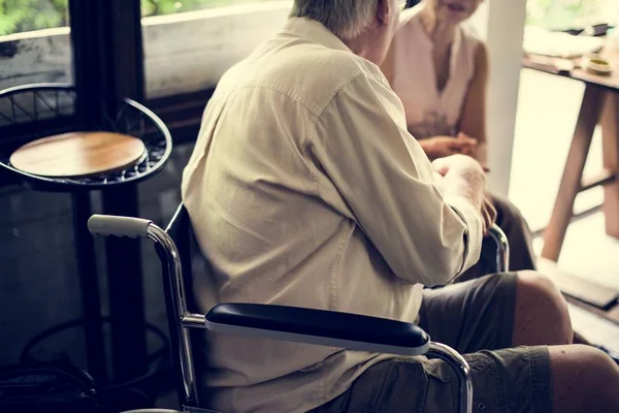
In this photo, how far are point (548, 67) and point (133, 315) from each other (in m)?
1.58

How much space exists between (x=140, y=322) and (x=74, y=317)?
0.62ft

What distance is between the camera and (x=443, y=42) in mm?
2303

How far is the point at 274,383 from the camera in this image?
4.28 ft

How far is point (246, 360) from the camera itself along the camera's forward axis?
1.31m

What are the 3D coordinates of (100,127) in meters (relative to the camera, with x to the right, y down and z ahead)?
(-0.57, -0.21, 2.19)

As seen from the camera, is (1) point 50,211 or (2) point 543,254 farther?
(2) point 543,254

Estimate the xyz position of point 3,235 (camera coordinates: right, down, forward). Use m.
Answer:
(-0.81, 0.08, 2.15)

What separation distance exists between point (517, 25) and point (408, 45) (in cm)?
63

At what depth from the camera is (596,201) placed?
3549 millimetres

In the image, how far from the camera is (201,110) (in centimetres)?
243

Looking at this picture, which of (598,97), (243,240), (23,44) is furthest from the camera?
(598,97)

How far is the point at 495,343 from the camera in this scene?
158 centimetres

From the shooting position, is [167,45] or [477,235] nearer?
[477,235]

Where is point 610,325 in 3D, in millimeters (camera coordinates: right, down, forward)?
(991, 393, 2660)

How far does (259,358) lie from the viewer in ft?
4.26

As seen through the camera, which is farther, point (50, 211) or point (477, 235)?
point (50, 211)

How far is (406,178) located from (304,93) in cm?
21

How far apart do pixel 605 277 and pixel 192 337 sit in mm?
2053

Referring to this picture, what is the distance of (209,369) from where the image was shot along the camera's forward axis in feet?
4.44

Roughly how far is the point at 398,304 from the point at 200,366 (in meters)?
0.35

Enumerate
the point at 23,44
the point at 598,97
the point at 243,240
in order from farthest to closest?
the point at 598,97
the point at 23,44
the point at 243,240

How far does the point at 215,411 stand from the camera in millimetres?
1313
